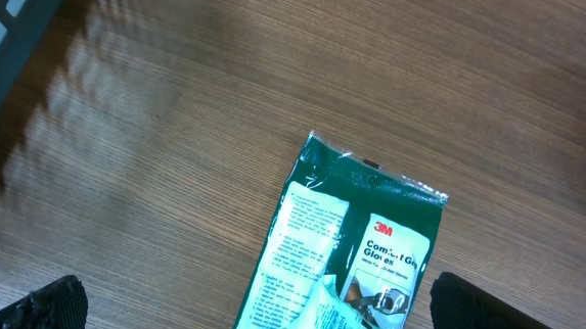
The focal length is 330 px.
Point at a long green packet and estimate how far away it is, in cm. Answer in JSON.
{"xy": [353, 231], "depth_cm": 26.8}
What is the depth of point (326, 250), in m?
0.263
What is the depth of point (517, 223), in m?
0.298
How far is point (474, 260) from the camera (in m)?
0.288
